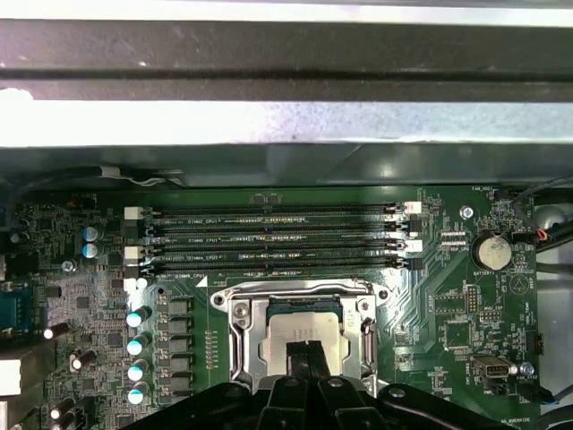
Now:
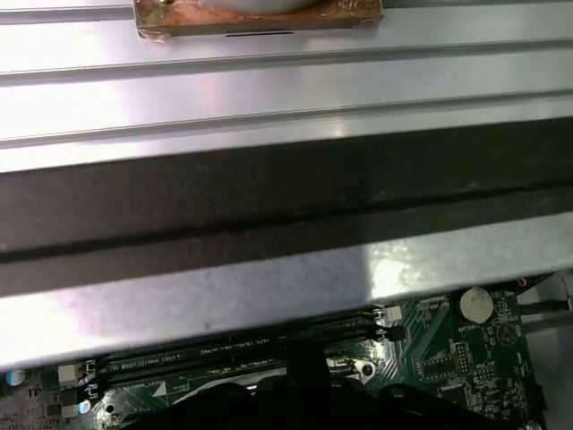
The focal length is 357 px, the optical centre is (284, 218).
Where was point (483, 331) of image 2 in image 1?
[496, 279]
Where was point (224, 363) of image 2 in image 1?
[258, 267]
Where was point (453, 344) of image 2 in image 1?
[466, 285]
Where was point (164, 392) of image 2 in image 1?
[205, 285]
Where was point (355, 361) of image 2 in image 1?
[373, 285]
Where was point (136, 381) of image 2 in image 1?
[184, 271]
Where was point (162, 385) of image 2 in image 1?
[204, 279]
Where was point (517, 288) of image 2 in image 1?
[537, 242]
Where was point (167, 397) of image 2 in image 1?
[208, 289]
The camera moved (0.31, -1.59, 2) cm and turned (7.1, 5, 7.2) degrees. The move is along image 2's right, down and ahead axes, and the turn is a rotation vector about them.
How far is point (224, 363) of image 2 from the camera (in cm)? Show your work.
Match in image 1: (258, 267)
Lens distortion: small
Corrected for the turn = (258, 267) rotated by (-7.1, -5, -7.2) degrees = (235, 319)
Parallax in y = 319 − 363 = -44 px
Pixels from centre = 319 − 218 = 101 px
Depth = (focal length × move down − pixels from centre × move ahead) / parallax = (357 × (-1.59) − 101 × 2) / (-44) = (-567.63 − 202) / (-44) = -769.63 / (-44) = 17.5 cm
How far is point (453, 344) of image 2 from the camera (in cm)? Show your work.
Match in image 1: (466, 285)
Lens distortion: small
Corrected for the turn = (466, 285) rotated by (-7.1, -5, -7.2) degrees = (442, 307)
Parallax in y = 307 − 344 = -37 px
Pixels from centre = 307 − 218 = 89 px
Depth = (focal length × move down − pixels from centre × move ahead) / parallax = (357 × (-1.59) − 89 × 2) / (-37) = (-567.63 − 178) / (-37) = -745.63 / (-37) = 20.2 cm
